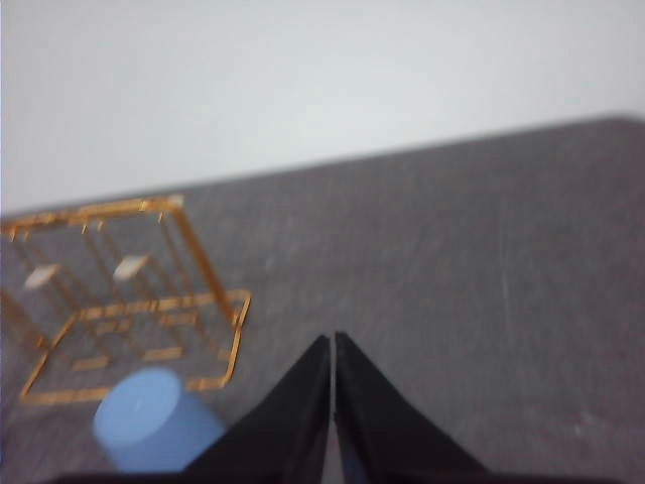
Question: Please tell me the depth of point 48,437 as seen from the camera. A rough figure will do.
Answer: approx. 421mm

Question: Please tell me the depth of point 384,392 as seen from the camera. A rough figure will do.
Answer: approx. 91mm

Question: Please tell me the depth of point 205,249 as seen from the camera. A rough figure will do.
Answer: approx. 626mm

